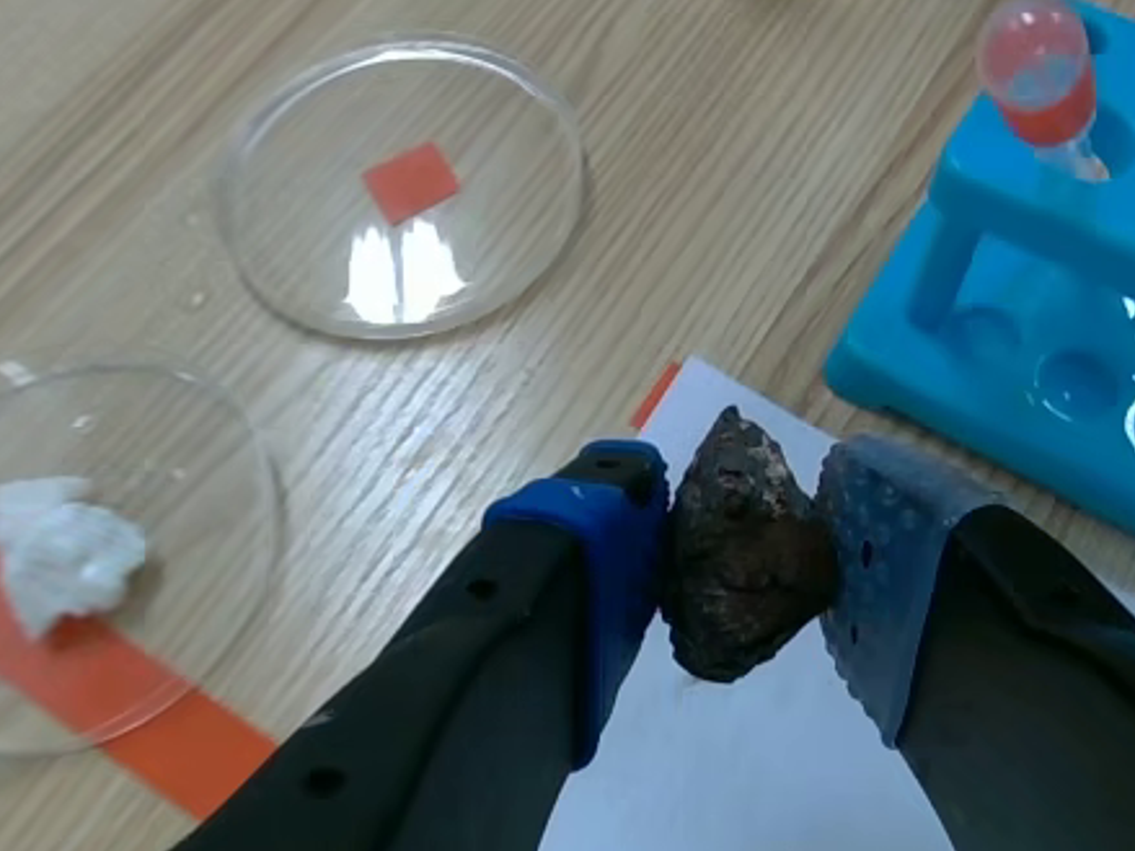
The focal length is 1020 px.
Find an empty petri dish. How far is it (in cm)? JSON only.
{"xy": [402, 187], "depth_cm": 25.7}
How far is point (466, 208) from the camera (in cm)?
25.4
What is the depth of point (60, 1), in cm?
28.9
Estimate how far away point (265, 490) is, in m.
0.22
